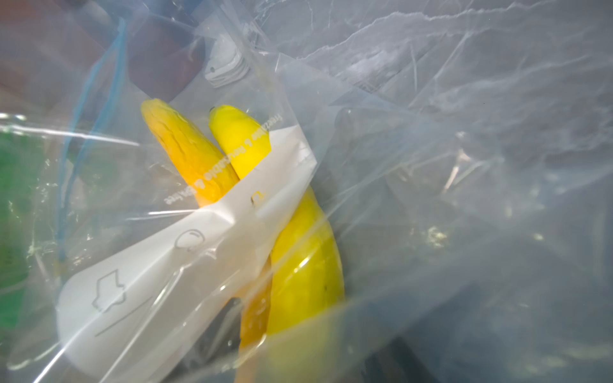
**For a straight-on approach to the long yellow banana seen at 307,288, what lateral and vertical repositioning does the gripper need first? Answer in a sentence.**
The lateral and vertical move bringing the gripper in line with the long yellow banana seen at 307,288 is 0.3 cm right and 1.0 cm up.

